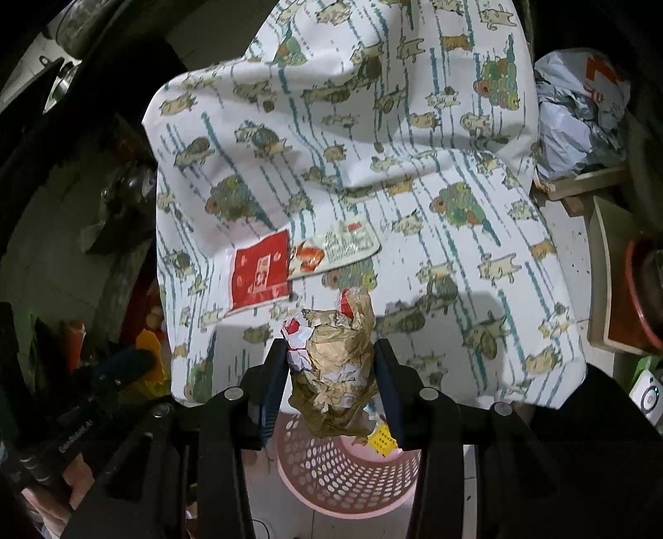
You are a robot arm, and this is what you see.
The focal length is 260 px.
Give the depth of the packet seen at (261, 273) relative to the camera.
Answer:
Around 333 mm.
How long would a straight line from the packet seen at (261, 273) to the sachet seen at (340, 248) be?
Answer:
Around 112 mm.
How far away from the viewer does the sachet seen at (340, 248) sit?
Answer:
Around 303 mm.
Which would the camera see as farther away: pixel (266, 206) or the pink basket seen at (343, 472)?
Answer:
The pink basket seen at (343, 472).
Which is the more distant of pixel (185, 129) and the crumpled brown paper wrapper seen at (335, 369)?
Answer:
Pixel (185, 129).
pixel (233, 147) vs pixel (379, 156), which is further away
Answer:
Pixel (379, 156).
